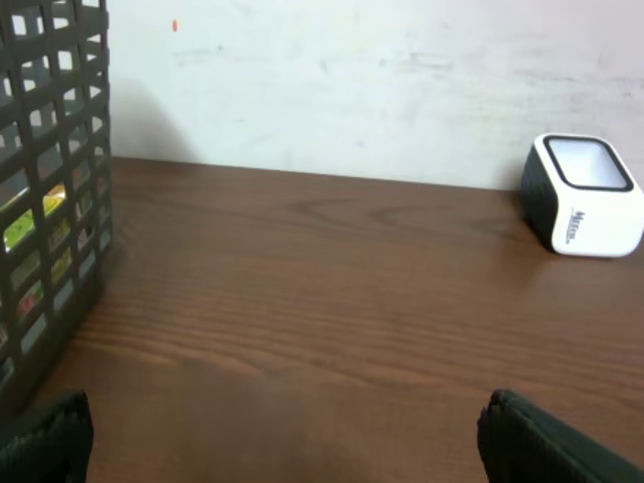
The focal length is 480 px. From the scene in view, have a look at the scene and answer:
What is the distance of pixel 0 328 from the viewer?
0.242m

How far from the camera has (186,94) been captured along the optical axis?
578mm

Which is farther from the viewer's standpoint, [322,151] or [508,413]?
[322,151]

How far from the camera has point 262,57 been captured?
1.808 feet

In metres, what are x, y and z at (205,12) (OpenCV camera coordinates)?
(-0.132, -0.259, 0.528)

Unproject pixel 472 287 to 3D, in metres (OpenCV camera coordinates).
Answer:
(0.131, 0.041, 0.430)

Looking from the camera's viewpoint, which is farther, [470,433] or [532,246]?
[532,246]

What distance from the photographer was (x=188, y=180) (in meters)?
0.574

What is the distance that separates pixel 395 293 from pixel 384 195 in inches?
7.73

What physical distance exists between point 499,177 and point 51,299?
527mm

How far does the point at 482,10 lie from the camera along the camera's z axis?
0.519 m

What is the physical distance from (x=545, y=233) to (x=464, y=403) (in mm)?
254

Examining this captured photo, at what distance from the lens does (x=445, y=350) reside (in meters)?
0.358

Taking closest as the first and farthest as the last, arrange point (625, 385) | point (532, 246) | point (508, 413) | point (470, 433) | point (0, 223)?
1. point (508, 413)
2. point (0, 223)
3. point (470, 433)
4. point (625, 385)
5. point (532, 246)

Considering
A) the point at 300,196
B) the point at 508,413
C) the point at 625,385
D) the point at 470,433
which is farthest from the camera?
the point at 300,196

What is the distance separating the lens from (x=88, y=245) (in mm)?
344

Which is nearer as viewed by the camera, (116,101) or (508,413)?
(508,413)

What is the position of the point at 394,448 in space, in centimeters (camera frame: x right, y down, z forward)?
(4.2, 12.2, 28.2)

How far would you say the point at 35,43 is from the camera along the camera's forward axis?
0.720 ft

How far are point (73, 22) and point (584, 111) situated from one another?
0.542 m

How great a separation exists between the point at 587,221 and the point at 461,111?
19.1cm

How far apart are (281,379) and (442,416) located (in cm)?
10.6

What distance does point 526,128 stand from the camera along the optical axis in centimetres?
58.4
